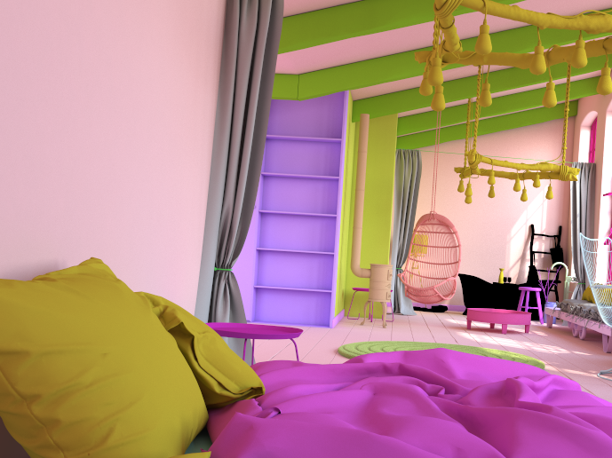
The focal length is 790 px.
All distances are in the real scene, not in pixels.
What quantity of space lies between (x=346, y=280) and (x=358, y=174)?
2.05m

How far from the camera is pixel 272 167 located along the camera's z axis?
10.1m

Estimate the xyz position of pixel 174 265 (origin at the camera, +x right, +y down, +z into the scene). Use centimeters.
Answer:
(-74, 21, 449)

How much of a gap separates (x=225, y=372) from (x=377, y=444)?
0.87 metres

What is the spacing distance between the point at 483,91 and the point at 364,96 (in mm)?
5107

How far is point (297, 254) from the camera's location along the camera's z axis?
10002 mm

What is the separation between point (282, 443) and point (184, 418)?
1.14 ft

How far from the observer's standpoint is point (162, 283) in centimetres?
428

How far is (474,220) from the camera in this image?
14.9m

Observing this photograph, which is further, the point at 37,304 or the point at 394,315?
the point at 394,315

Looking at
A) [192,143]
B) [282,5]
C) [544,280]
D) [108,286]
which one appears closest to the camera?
[108,286]

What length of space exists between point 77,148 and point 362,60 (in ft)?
20.7

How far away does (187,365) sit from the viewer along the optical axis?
2.55m

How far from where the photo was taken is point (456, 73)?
34.4 feet

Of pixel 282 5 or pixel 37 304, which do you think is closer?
pixel 37 304

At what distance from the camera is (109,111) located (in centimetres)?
338

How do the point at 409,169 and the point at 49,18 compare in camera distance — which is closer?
the point at 49,18

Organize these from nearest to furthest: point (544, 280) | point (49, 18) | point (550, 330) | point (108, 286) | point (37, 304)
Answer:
point (37, 304)
point (108, 286)
point (49, 18)
point (550, 330)
point (544, 280)

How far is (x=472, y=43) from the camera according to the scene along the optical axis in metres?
8.84

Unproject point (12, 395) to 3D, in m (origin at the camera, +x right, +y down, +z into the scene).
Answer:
(-0.73, 0.42, 1.99)

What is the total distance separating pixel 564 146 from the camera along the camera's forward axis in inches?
404

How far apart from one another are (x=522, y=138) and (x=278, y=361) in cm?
1237

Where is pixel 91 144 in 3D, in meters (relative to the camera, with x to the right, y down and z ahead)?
(-0.85, -0.34, 3.21)
